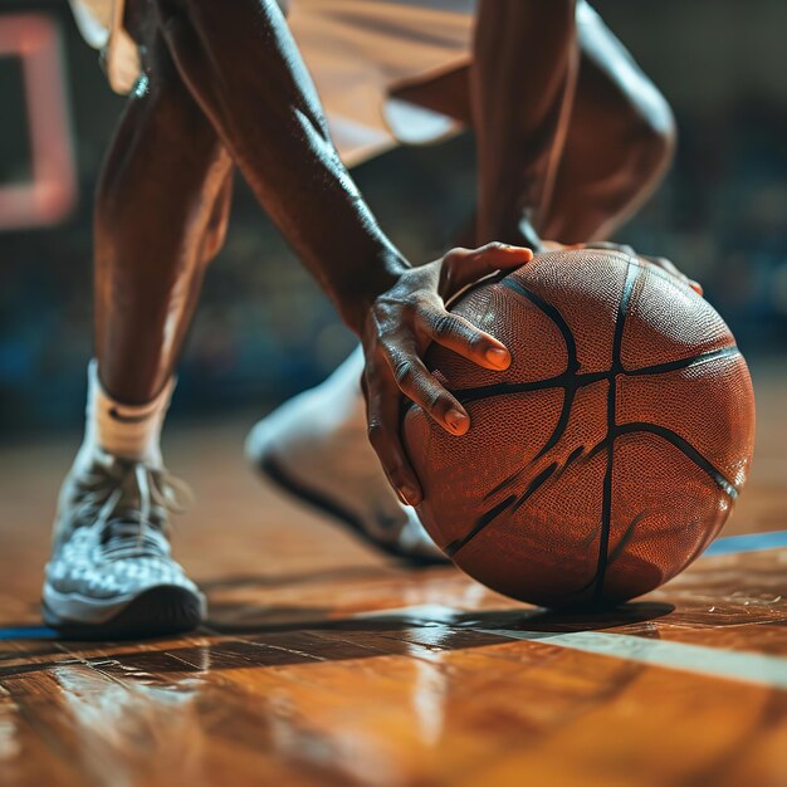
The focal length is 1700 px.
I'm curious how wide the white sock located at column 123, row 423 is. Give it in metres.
0.09 meters.
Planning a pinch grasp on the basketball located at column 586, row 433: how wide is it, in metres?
0.25 meters.
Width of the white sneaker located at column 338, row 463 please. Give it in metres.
0.10 meters.
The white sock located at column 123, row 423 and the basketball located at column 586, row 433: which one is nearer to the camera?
The basketball.
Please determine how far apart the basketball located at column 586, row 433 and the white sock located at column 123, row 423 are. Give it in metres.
0.50 meters.
